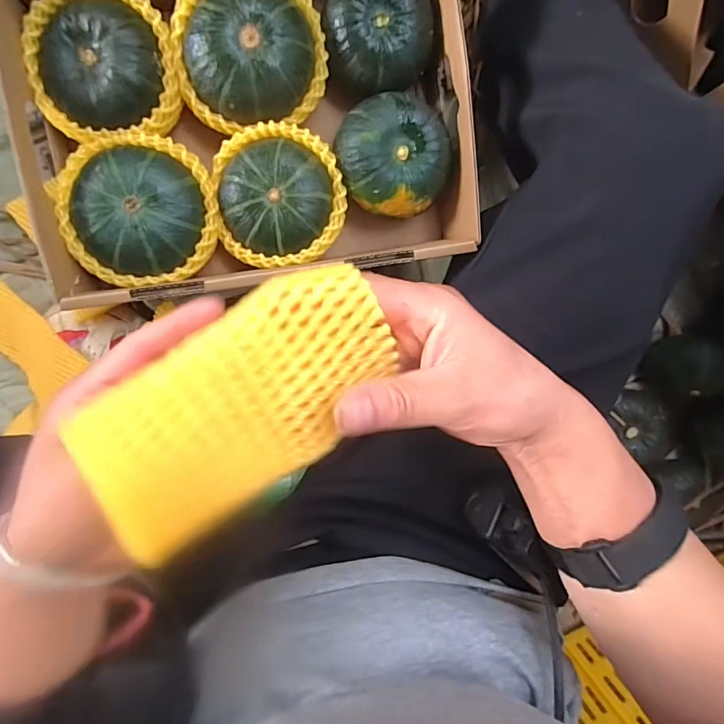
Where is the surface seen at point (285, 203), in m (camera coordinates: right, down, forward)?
(-0.064, -0.132, 0.375)

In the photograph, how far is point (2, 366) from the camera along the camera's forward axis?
478mm

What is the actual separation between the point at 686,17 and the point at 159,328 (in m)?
0.51

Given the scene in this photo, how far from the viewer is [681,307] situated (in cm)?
58.7

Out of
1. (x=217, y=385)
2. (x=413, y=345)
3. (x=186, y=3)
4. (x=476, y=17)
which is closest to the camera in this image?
(x=217, y=385)

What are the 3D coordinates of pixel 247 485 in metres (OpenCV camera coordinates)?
(-0.049, 0.052, 0.201)

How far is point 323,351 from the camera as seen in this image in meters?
0.21

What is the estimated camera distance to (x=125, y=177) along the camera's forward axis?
0.35 metres

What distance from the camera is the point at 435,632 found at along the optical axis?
0.28 m

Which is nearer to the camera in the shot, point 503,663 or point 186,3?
point 503,663

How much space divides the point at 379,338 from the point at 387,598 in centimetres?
17.1

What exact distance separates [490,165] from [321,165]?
0.24m

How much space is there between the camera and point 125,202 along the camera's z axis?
1.155ft

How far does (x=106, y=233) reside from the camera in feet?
1.17

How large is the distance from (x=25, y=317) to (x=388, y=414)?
431mm

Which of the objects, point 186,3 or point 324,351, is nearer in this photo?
point 324,351

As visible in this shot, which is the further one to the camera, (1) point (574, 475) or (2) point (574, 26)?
(2) point (574, 26)

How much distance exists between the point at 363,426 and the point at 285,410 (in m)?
0.04

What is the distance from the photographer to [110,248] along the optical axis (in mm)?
361

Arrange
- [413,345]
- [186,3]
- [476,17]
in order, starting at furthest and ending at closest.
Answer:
[476,17] → [186,3] → [413,345]

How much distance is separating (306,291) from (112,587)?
18.4 cm

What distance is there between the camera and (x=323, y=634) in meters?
0.27

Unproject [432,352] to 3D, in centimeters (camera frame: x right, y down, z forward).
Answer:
(3.2, -0.5, 22.0)
